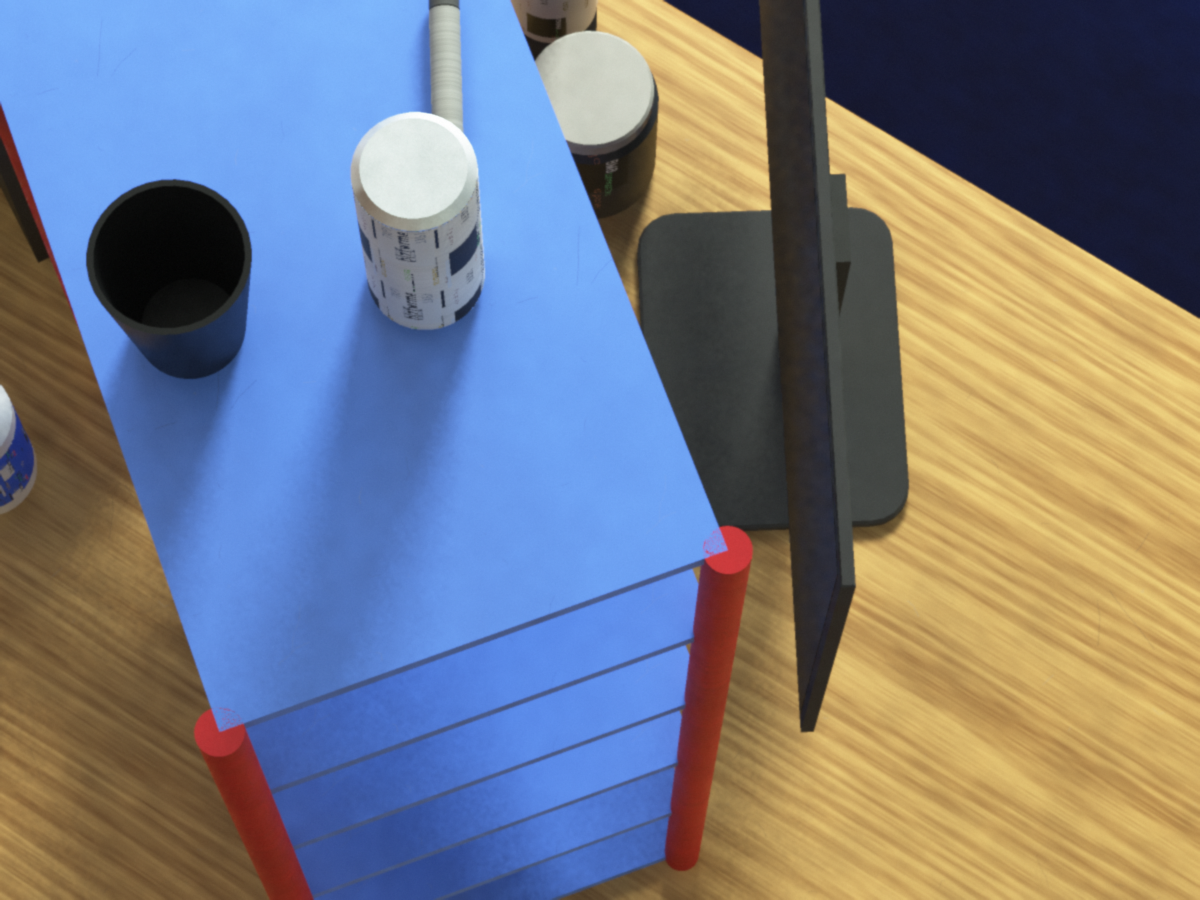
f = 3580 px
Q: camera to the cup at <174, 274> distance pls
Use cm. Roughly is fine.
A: approximately 160 centimeters
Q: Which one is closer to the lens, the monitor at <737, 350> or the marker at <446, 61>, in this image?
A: the marker
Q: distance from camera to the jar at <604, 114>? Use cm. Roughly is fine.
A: approximately 228 centimeters
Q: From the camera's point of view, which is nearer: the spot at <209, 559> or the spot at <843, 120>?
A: the spot at <209, 559>
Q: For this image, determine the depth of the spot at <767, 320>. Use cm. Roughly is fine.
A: approximately 236 centimeters
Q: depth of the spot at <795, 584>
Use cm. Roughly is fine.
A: approximately 214 centimeters
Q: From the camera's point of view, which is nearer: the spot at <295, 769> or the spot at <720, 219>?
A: the spot at <295, 769>
